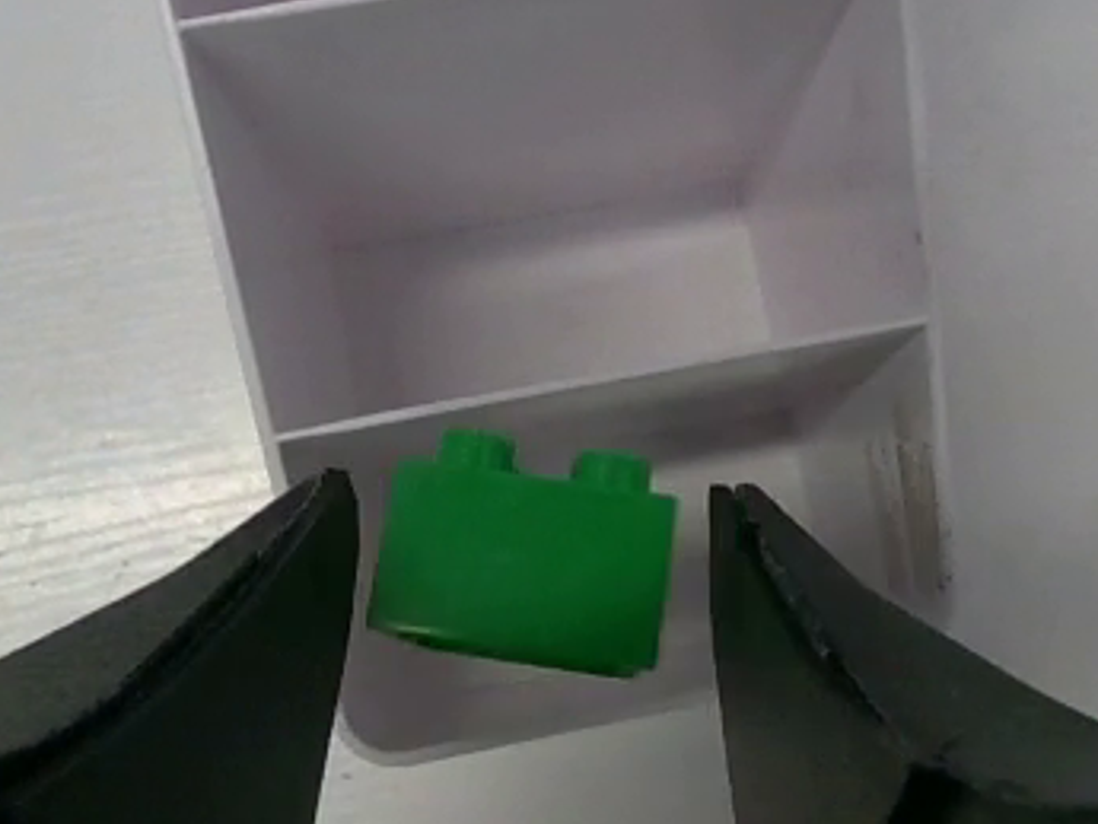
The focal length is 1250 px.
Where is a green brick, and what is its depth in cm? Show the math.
Pixel: (513, 567)
Opposite edges: (387, 530), (671, 573)
Size in pixels = sqrt((671 - 387)**2 + (573 - 530)**2) = 287 px
Real size ~ 3.3 cm
Depth = focal length * real size / size in pixels = 1250 * 3.3 / 287 = 14.4 cm
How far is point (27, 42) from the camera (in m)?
0.271
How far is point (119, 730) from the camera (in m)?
0.075
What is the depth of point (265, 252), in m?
0.185
